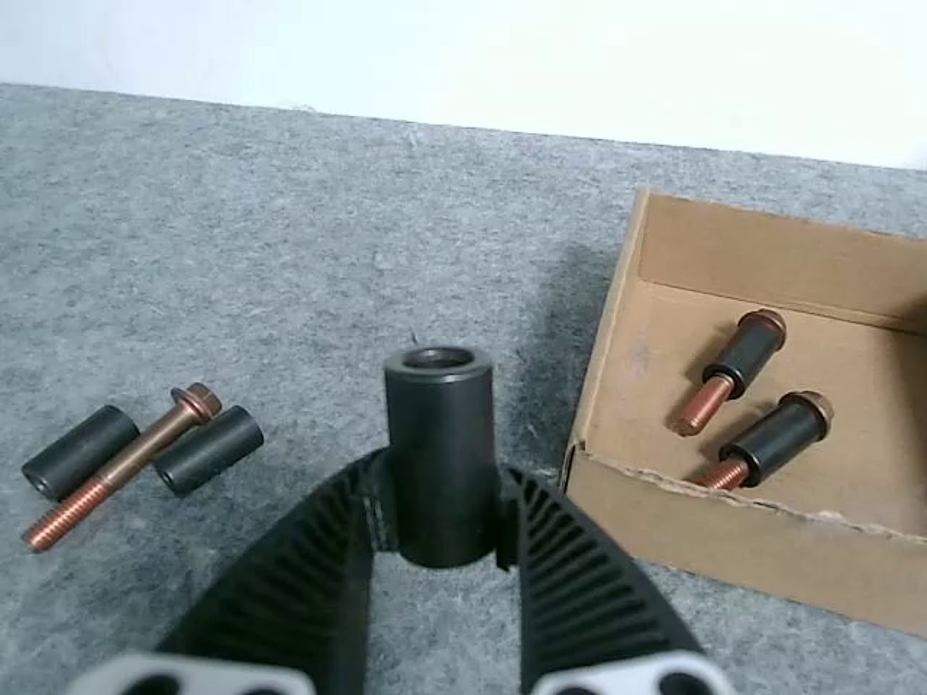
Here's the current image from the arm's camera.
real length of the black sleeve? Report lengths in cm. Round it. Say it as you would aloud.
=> Four centimetres
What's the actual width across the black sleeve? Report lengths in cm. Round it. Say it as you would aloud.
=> Two centimetres
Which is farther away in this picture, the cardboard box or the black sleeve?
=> The cardboard box
